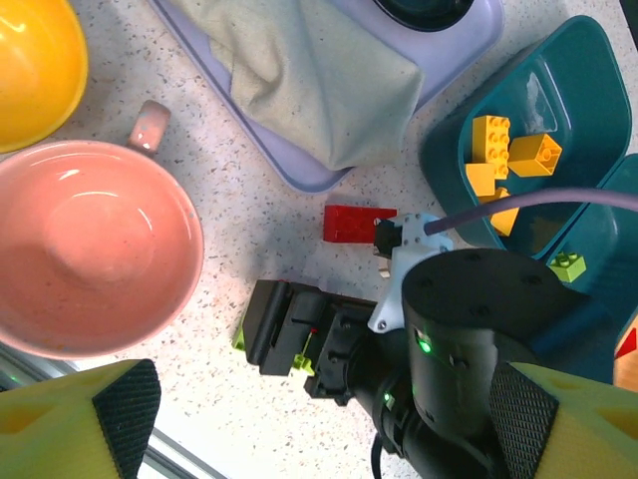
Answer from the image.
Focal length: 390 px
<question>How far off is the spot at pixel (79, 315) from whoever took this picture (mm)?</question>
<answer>235 mm</answer>
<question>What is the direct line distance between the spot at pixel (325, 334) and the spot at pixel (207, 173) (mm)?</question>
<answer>157 mm</answer>
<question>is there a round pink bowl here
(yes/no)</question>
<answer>yes</answer>
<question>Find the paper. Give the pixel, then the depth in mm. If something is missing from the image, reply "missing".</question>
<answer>missing</answer>
